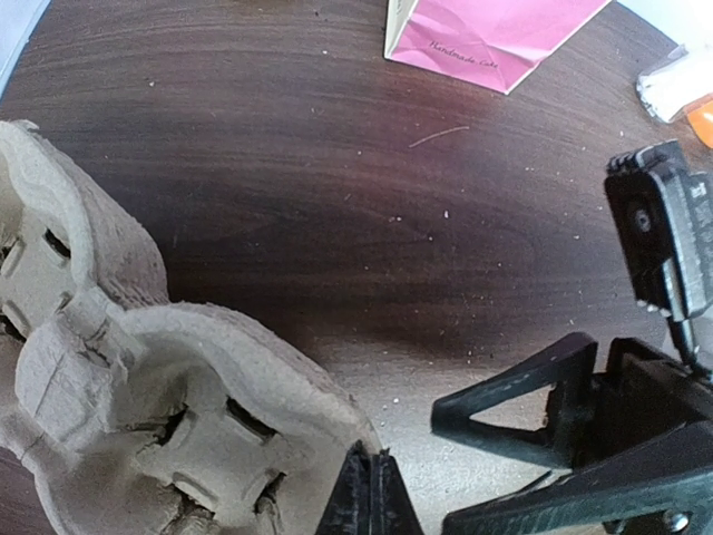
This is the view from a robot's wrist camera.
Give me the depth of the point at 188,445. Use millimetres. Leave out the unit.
122
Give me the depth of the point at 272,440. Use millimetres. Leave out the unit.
126
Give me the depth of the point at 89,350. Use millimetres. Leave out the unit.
86
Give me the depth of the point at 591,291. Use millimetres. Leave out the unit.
272
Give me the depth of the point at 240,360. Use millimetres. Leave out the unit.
93
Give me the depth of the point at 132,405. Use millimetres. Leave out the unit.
97
